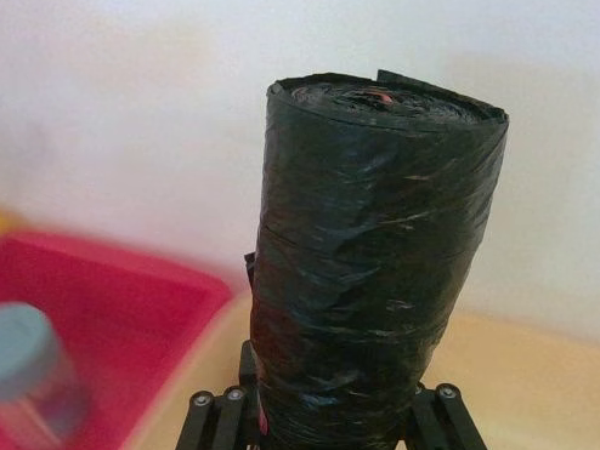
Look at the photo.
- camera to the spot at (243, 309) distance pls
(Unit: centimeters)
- 27.0 cm
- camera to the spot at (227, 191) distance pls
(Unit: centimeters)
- 27.5 cm
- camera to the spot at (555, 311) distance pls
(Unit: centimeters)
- 23.7 cm
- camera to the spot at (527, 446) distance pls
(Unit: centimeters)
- 26.7 cm
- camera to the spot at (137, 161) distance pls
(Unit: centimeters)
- 28.5 cm
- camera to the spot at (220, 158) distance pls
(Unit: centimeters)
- 26.3 cm
